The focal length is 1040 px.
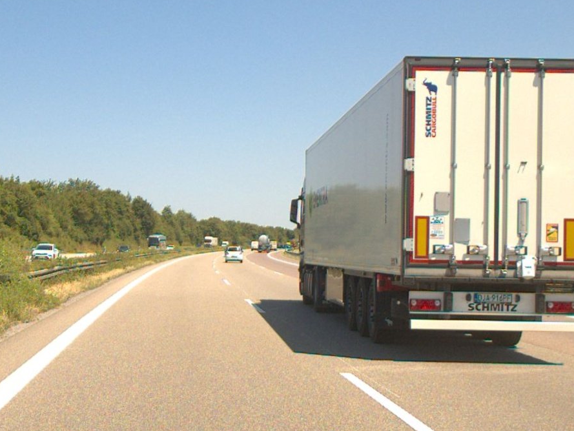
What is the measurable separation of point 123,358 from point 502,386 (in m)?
5.01

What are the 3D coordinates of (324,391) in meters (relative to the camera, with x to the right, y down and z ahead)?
(0.39, 1.78, 11.07)

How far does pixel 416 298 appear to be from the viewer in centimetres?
1530

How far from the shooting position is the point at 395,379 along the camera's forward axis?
12397mm

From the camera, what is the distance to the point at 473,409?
33.1 feet

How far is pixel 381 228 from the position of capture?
54.1ft

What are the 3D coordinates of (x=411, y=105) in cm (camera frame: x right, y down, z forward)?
(168, -142, 1435)

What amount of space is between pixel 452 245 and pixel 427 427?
469 cm

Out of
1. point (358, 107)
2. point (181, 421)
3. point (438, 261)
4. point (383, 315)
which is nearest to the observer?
point (181, 421)

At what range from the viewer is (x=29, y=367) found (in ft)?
41.4

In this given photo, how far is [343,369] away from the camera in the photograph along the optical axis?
43.2 ft

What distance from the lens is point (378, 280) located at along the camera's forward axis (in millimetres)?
17560

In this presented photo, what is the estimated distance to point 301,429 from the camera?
877 cm

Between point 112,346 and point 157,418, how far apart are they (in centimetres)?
654

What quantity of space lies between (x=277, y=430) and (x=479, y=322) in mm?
7207

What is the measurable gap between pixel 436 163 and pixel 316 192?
1231cm

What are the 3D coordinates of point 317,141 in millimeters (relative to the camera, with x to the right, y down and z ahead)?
(723, -1714, 25428)

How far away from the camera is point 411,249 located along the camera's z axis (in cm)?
1412

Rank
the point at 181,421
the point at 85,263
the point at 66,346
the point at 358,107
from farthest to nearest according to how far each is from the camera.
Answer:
the point at 85,263
the point at 358,107
the point at 66,346
the point at 181,421

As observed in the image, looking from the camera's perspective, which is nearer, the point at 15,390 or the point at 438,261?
the point at 15,390

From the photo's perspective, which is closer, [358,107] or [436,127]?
[436,127]

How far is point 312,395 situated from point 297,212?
18.5 metres

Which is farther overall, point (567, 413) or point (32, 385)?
point (32, 385)
